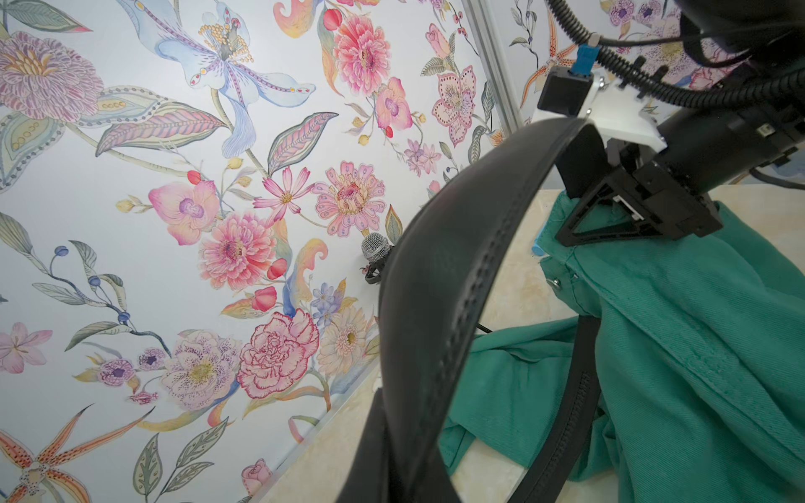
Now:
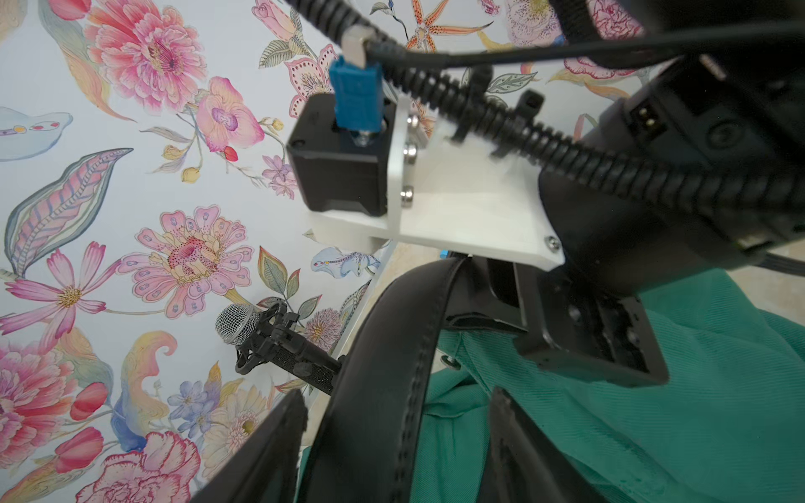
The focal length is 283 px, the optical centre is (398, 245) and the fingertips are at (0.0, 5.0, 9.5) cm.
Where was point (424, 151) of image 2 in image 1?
[607, 92]
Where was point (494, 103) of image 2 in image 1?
[644, 72]
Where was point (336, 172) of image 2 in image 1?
[566, 86]
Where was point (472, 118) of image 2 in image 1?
[631, 78]
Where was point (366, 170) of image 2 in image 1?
[581, 86]
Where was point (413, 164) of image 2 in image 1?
[602, 96]
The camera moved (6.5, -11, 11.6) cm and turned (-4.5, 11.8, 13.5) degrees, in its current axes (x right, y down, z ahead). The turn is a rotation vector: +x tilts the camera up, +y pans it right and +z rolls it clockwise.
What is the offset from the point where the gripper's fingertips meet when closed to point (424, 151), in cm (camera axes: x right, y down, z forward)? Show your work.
Same point in image 1: (607, 92)
Lens distortion: small, but non-square pixels can throw off triangulation
Estimated depth ≈ 9.2 cm
Right of the camera ≈ 0.9 cm
Down from the camera ≈ -2.9 cm
Offset = (right, down, depth) - fingertips = (0.9, -2.9, 9.2) - (0.0, 5.0, 9.5) = (0.9, -7.9, -0.3) cm
If I closed now, would that point be between the fingertips? no
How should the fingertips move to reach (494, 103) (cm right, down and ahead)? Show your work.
Same point in image 1: (644, 72)
Lens distortion: small, but non-square pixels can throw off triangulation
Estimated depth ≈ 7.7 cm
Right of the camera ≈ 2.6 cm
Down from the camera ≈ -3.6 cm
Offset = (right, down, depth) - fingertips = (2.6, -3.6, 7.7) - (0.0, 5.0, 9.5) = (2.6, -8.6, -1.8) cm
If I closed now, would that point be between the fingertips? no
